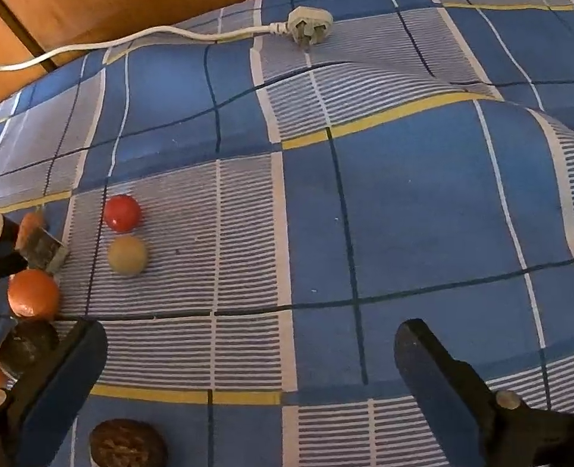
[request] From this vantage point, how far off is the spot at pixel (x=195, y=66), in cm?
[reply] Looks like 26.4 centimetres.
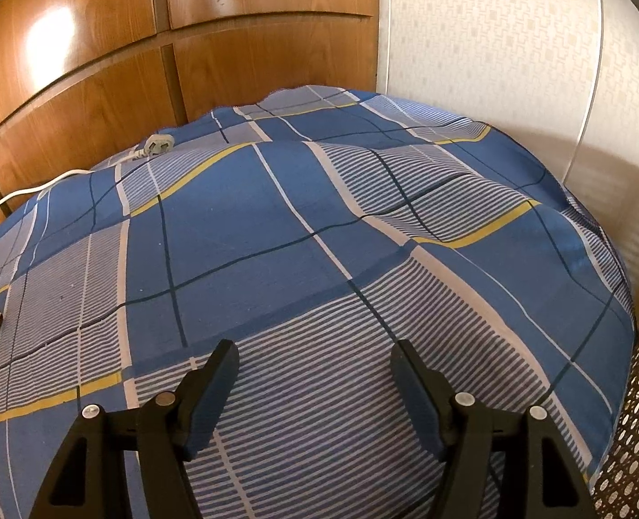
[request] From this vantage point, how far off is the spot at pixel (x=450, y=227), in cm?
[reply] Looks like 17.9 centimetres.
